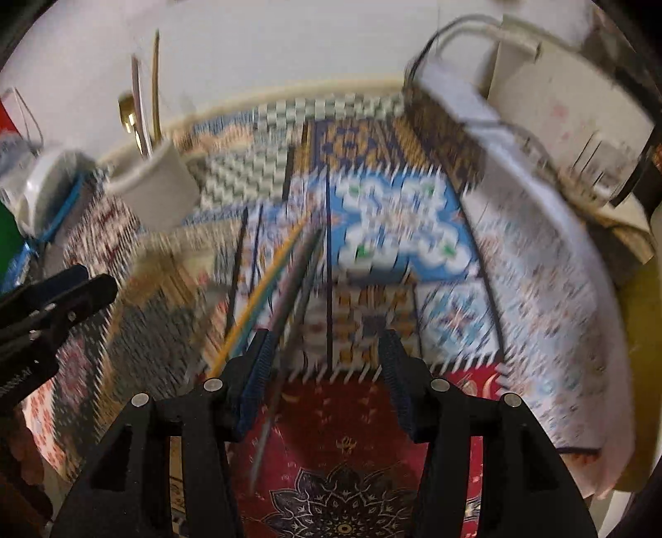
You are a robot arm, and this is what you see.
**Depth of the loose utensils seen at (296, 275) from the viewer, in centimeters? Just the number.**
21.1

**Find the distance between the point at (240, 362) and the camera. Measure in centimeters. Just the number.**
9.1

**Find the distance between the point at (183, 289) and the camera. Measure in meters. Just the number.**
0.220

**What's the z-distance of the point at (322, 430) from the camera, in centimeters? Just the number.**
15.5

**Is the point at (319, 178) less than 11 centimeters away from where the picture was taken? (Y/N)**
N

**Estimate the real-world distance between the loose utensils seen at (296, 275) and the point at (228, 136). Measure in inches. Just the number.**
10.5

